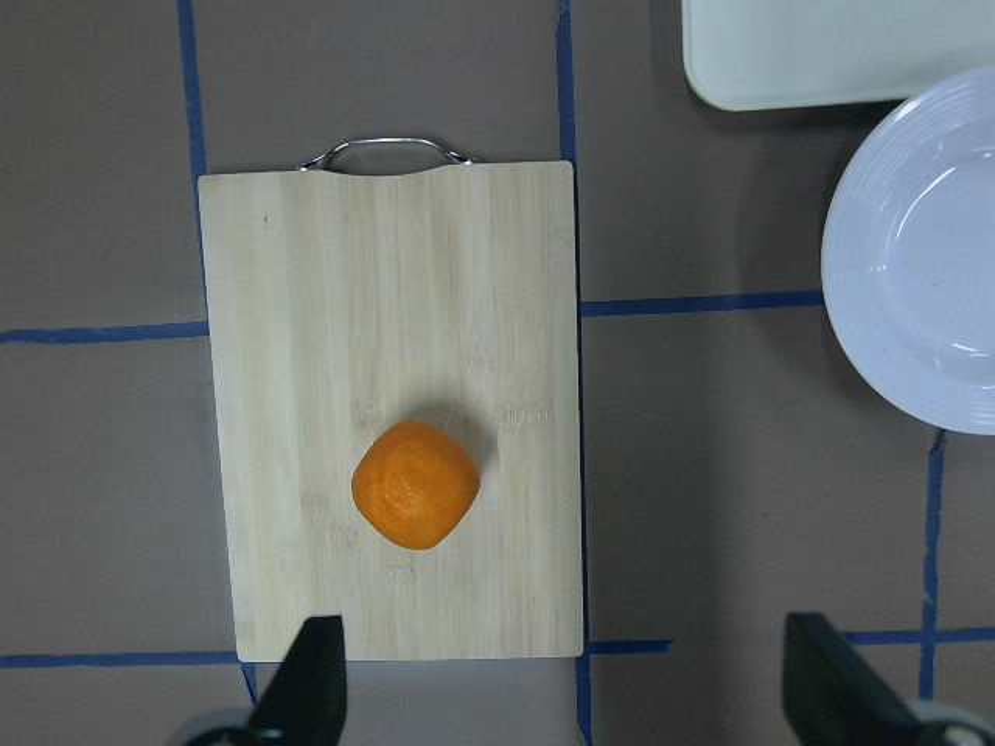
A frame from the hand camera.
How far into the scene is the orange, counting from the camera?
41.7 cm
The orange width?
6.7 cm
